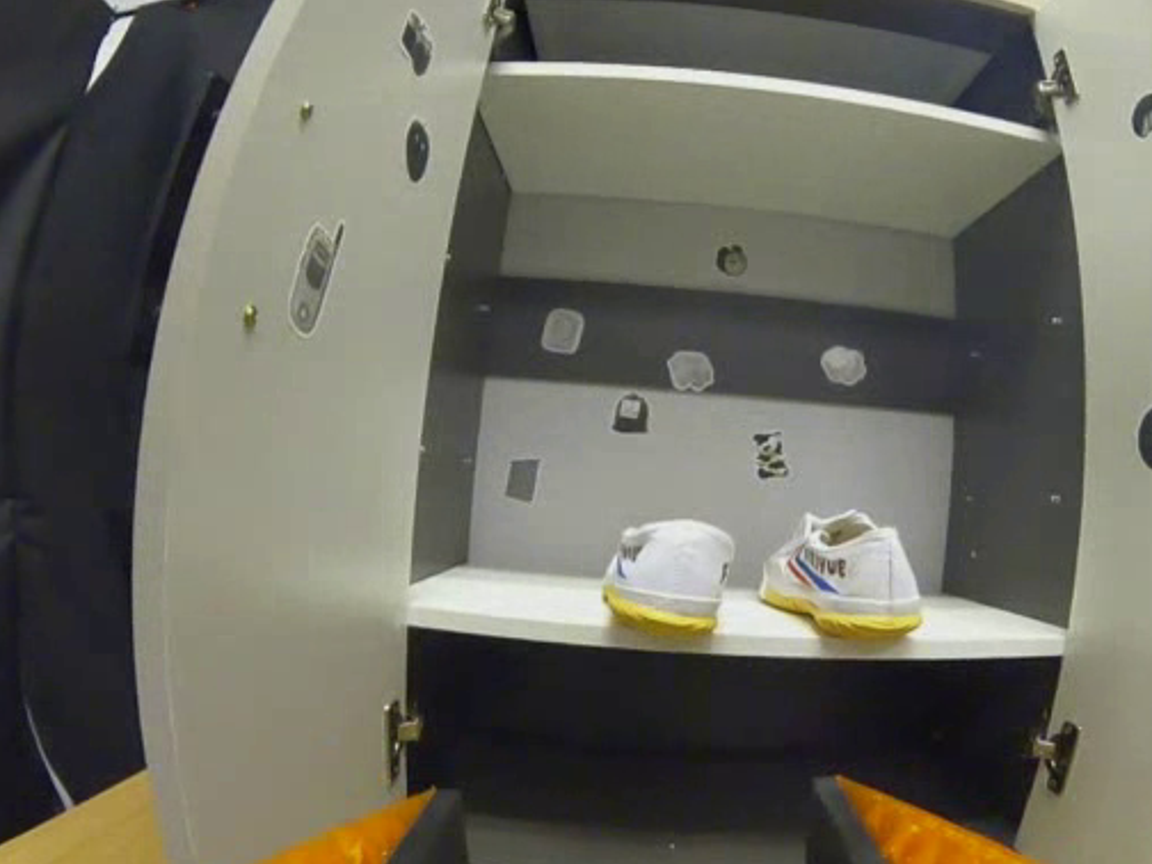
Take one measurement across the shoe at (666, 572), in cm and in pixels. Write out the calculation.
Actual size ≈ 7.1 cm
Edge pixels: (612, 559), (720, 586)
Size in pixels = √((720 − 612)² + (586 − 559)²) = 111 px
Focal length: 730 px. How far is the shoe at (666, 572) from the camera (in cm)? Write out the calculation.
Distance from the camera = focal length × actual size / size in pixels = 730 × 7.1 / 111 = 46.7 cm
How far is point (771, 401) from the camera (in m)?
0.75
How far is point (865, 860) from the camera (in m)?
0.11
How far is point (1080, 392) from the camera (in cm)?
51.8
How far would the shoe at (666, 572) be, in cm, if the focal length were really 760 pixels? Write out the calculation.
Distance from the camera = focal length × actual size / size in pixels = 760 × 7.1 / 111 = 48.6 cm
